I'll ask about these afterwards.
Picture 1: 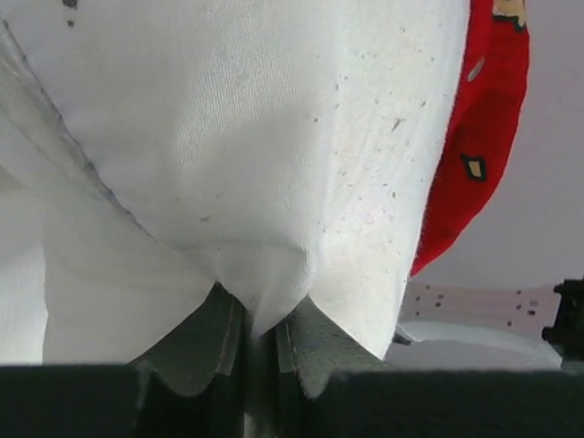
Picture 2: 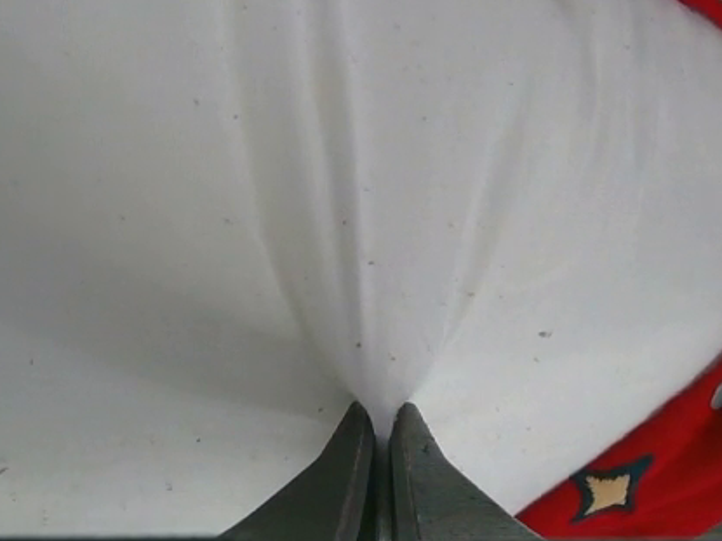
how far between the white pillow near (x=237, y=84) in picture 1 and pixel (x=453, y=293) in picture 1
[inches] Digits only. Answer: 19.4
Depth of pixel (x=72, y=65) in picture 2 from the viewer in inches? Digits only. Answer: 6.3
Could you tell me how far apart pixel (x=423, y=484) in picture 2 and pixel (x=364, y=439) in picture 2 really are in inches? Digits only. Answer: 1.0
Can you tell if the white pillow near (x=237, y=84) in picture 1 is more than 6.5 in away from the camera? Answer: No
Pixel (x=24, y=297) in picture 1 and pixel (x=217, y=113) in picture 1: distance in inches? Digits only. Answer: 9.8
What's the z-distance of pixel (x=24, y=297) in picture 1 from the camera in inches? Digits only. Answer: 12.4
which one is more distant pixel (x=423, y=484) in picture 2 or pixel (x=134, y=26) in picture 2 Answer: pixel (x=134, y=26) in picture 2
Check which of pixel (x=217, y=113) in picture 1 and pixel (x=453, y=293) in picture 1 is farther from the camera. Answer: pixel (x=453, y=293) in picture 1
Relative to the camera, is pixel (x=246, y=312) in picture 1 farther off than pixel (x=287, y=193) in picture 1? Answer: No
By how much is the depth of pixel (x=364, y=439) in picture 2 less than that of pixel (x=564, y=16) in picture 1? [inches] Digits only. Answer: 26.8
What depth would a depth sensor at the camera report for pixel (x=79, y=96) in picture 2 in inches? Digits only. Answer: 6.4
